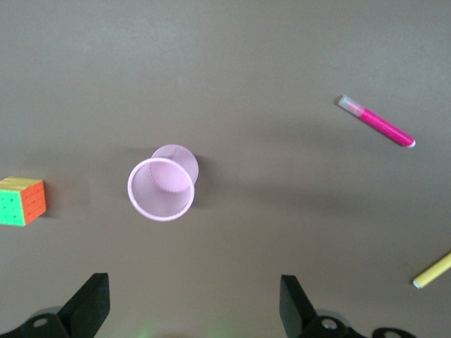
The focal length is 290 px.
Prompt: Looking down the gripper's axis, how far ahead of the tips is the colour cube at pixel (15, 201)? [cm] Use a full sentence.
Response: The fingertips would draw level with the colour cube at pixel (15, 201) after a forward move of 29.0 cm.

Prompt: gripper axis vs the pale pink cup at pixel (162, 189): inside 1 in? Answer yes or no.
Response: no

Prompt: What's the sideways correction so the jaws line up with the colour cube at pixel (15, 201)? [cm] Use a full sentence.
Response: To line the gripper up with the colour cube at pixel (15, 201), it needs to move 30.1 cm left.

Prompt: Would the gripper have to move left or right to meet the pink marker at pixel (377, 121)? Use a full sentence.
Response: From the hand's current position, the pink marker at pixel (377, 121) is to the right.

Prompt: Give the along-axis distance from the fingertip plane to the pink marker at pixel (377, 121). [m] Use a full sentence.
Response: Along where the gripper points, the separation between its tips and the pink marker at pixel (377, 121) is 0.278 m.

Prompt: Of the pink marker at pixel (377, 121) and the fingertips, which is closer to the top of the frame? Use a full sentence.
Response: The pink marker at pixel (377, 121) is nearer the top of the frame than the fingertips.

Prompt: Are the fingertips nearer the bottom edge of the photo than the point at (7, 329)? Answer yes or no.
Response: No.

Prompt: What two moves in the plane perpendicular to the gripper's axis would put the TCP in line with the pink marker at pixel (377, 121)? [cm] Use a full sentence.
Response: Aligning the claw with the pink marker at pixel (377, 121) in the end effector's frame takes 25.4 cm right and 13.0 cm up.

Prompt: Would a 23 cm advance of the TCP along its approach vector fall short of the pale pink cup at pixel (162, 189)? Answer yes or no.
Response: yes

